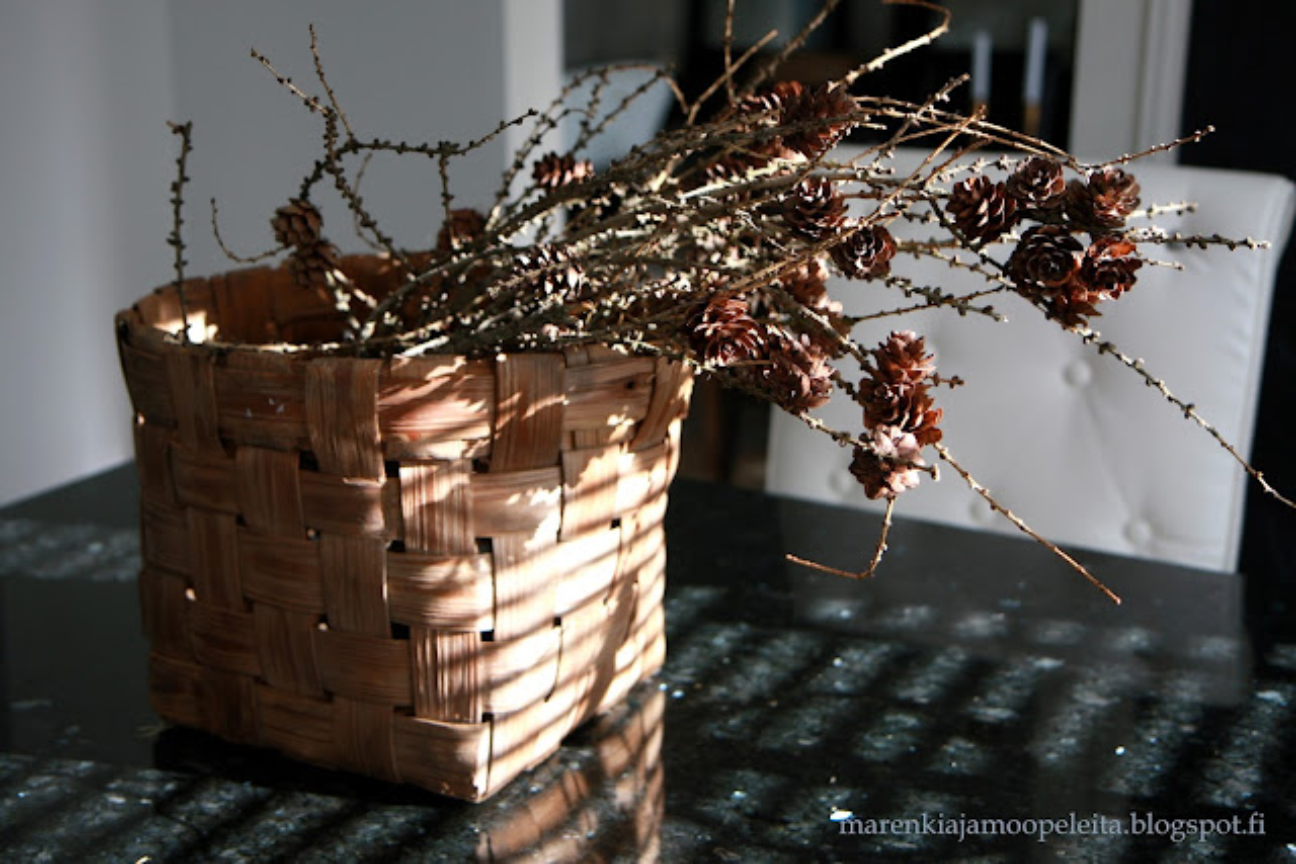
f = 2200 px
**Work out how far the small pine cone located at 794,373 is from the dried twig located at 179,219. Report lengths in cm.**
23.1 cm

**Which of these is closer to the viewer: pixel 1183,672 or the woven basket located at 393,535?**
The woven basket located at 393,535

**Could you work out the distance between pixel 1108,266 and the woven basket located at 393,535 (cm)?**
26.0 cm

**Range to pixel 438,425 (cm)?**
75.4 cm

